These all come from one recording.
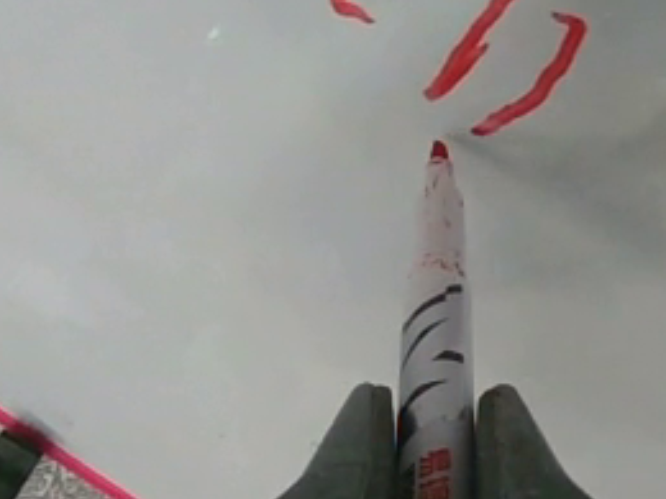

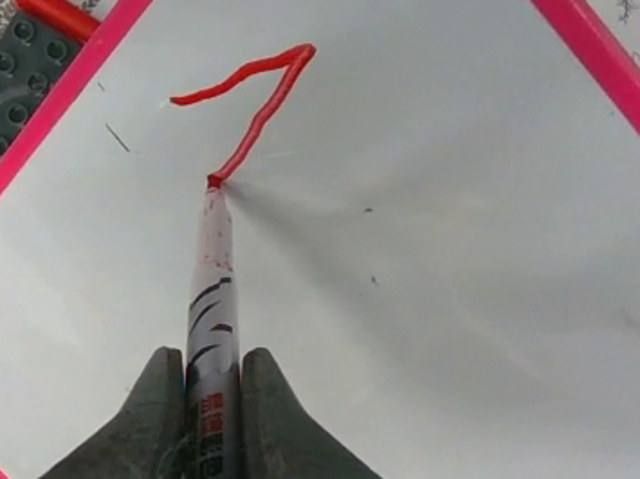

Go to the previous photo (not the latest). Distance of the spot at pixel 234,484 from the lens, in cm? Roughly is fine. Approx. 30 centimeters
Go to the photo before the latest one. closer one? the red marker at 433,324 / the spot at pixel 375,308 The red marker at 433,324
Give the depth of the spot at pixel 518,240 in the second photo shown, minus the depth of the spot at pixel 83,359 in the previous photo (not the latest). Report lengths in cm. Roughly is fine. -12 centimeters
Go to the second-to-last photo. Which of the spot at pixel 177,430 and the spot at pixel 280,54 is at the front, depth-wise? The spot at pixel 280,54
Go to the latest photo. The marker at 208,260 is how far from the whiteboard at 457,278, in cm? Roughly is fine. Approx. 6 centimeters
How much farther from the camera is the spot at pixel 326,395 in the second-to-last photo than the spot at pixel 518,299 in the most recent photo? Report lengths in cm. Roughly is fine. 8 centimeters
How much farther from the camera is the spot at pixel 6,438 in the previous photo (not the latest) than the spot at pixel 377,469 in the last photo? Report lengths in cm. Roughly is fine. 9 centimeters
